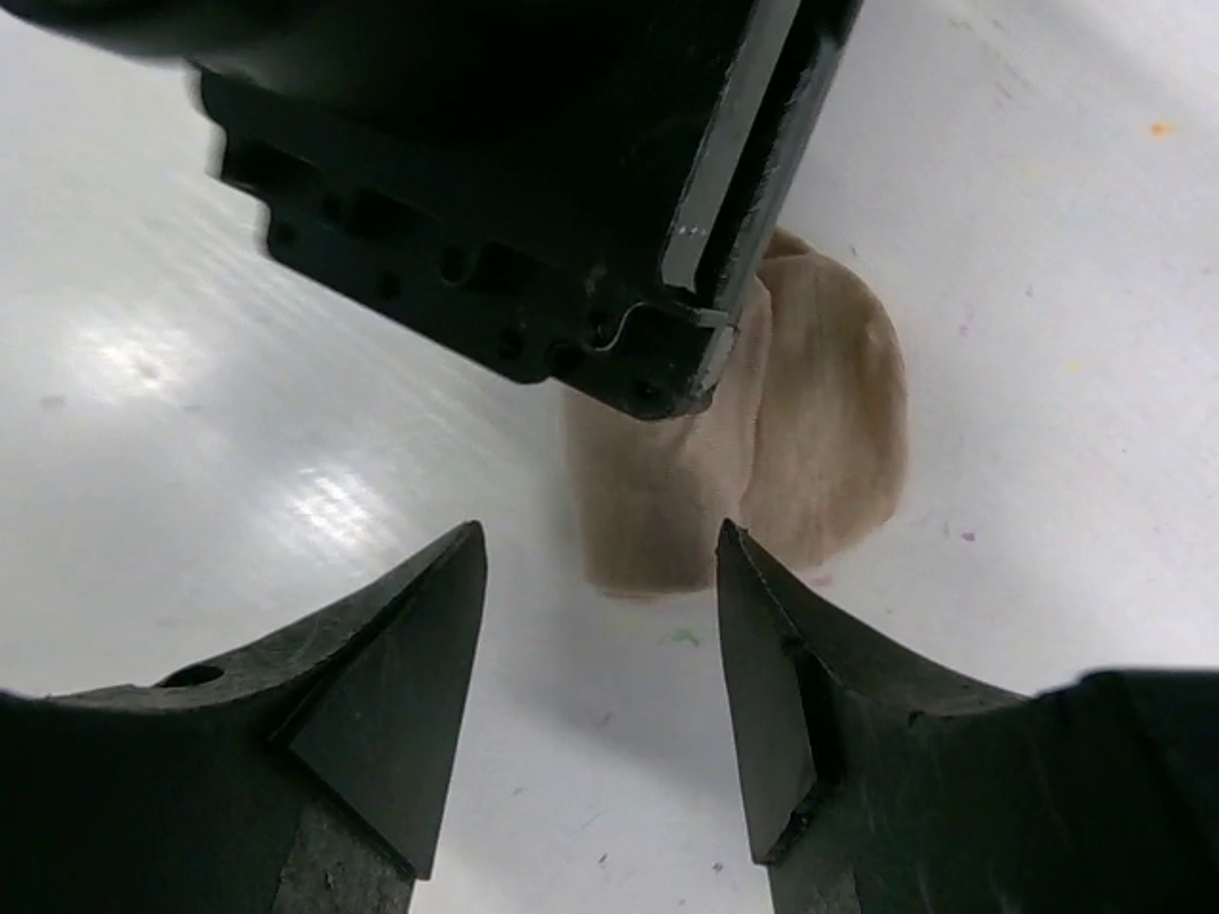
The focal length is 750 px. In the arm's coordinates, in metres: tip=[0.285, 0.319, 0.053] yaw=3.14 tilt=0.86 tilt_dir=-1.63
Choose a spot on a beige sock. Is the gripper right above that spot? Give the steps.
Beige sock: pixel (793, 456)
Going straight down, the gripper lands at: (597, 534)
Offset right in the image ~ 0.048 m
Offset up in the image ~ 0.017 m
Image right, in the arm's axes = (cos(yaw), sin(yaw)) = (cos(3.14), sin(3.14)) = (-1.000, 0.002)
Image up, in the arm's axes = (-sin(yaw), cos(yaw)) = (-0.002, -1.000)
Move = offset right * image right + offset up * image up = 0.048 * (-1.000, 0.002) + 0.017 * (-0.002, -1.000) = (-0.048, -0.017) m
New position = tip + move = (0.285, 0.319) + (-0.048, -0.017) = (0.237, 0.302) m
Length of the move = sqrt((-0.048)**2 + (-0.017)**2) = 0.051 m
Lined up (within 0.02 m)? 0.051 >= 0.02, so no
